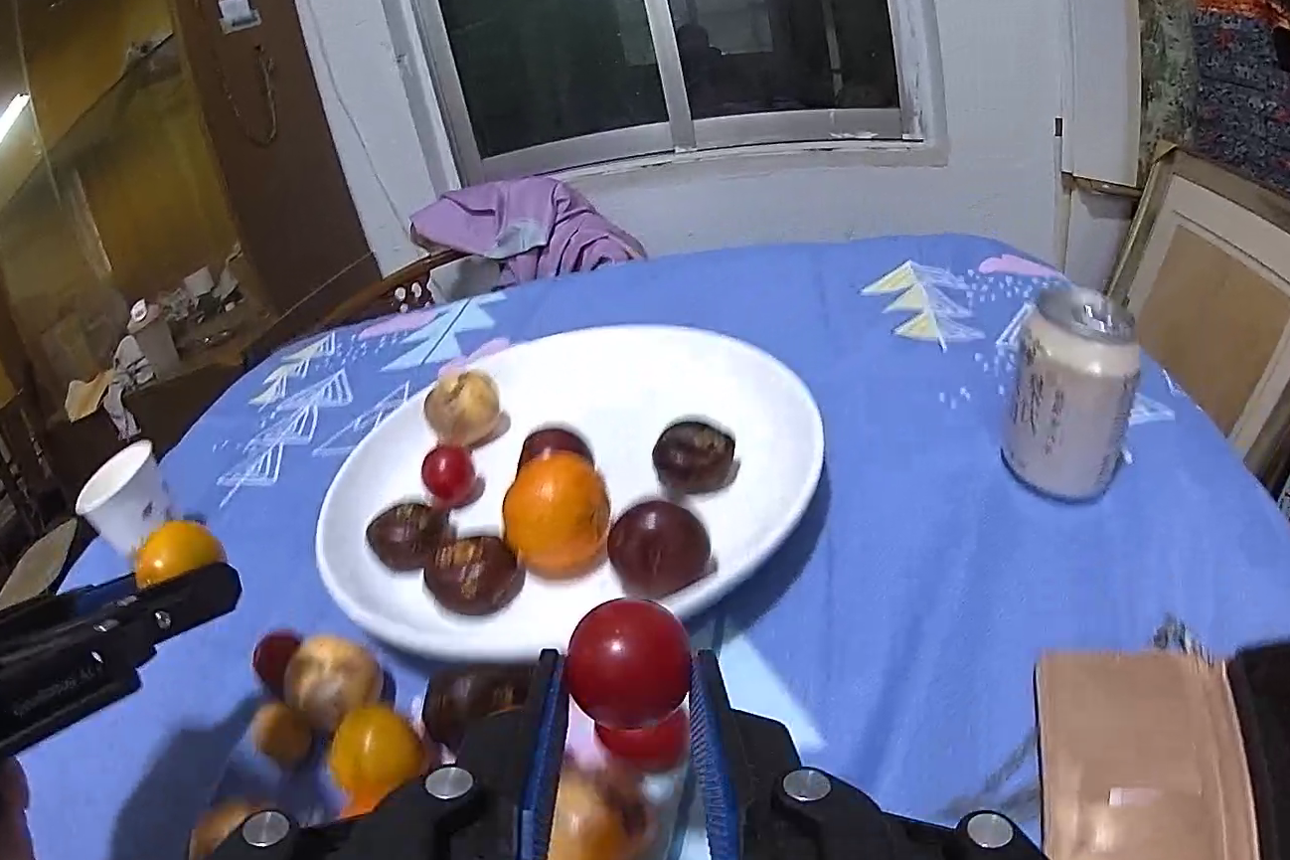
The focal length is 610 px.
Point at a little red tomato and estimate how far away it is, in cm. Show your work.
Location: (628, 659)
Endpoints: (628, 599), (628, 728)
Span in the image = 728 - 599 = 129 px
True span ~ 2.6 cm
Depth = focal length * true span / span in the image = 610 * 2.6 / 129 = 12.3 cm
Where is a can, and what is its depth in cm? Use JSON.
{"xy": [1075, 340], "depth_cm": 20.3}
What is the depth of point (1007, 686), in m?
0.188
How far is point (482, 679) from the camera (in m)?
0.193
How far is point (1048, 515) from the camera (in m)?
0.244
